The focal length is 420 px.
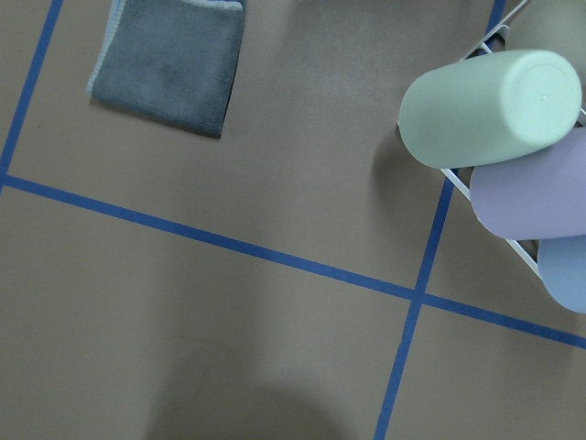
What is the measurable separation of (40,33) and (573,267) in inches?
19.21

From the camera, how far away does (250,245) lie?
38.6 cm

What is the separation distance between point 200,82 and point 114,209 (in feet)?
0.457

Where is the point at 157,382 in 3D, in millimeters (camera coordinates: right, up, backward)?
(-123, -148, -382)

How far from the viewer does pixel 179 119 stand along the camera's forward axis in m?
0.381

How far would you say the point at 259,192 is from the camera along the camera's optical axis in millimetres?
388

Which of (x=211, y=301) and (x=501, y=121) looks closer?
(x=501, y=121)

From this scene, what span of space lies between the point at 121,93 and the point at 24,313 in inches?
8.57

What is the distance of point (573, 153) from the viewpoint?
239mm

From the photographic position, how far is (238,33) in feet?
1.240

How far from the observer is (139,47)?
1.249 feet

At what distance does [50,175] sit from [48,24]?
142 mm

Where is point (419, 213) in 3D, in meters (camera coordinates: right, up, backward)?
(0.115, 0.005, -0.387)

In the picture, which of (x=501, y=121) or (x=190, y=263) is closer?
(x=501, y=121)

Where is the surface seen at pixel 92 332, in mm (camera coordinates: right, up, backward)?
(-182, -103, -383)

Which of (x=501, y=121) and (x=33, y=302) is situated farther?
(x=33, y=302)

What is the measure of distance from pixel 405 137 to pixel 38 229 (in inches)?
13.07

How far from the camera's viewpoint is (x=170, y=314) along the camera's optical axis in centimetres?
38.4

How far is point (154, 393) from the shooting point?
15.01 inches

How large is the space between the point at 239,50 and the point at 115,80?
0.114 m

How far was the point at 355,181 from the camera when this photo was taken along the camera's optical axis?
388mm
